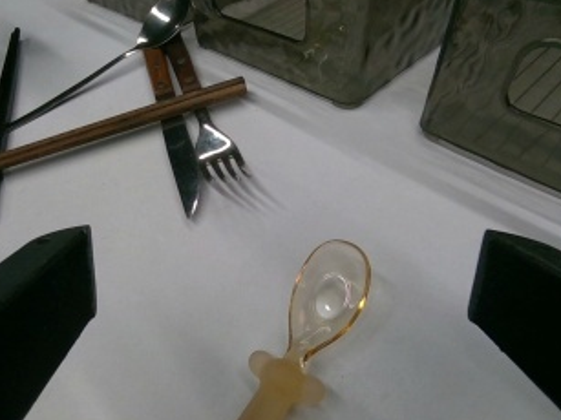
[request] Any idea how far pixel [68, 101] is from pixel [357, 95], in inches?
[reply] approx 7.7 in
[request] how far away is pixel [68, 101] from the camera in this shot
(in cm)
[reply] Roughly 26.5 cm.
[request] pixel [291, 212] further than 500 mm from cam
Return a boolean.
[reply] False
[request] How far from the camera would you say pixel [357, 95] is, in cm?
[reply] About 23.5 cm.
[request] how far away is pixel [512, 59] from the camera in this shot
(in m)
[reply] It's roughly 0.170 m from the lens.
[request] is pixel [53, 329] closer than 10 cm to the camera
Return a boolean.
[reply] True
